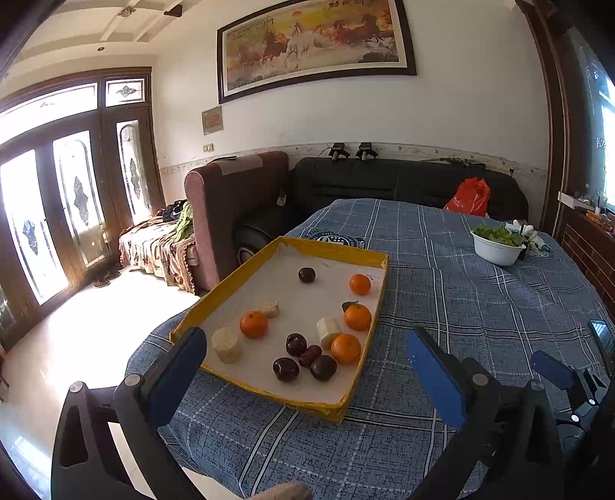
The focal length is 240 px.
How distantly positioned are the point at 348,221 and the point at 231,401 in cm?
59.2

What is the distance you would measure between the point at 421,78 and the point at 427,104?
22.4 cm

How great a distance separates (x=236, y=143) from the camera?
2163 millimetres

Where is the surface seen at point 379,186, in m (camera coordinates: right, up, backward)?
(0.517, 0.512, -1.559)

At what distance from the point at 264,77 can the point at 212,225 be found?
1.518 meters

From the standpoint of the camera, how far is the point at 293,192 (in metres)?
1.818

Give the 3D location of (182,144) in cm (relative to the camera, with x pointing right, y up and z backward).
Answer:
(-156.3, 144.9, -243.0)

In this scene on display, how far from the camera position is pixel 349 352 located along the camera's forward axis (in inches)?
9.79

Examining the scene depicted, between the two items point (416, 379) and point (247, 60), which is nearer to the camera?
point (416, 379)

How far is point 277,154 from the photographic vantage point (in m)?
1.876

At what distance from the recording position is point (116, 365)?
3.344ft

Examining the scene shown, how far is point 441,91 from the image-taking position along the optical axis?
123.6 centimetres

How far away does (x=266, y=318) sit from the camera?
12.19 inches

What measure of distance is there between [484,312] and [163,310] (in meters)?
1.877

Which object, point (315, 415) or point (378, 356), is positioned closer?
point (315, 415)

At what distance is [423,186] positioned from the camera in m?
1.434

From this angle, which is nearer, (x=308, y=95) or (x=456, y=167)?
(x=456, y=167)
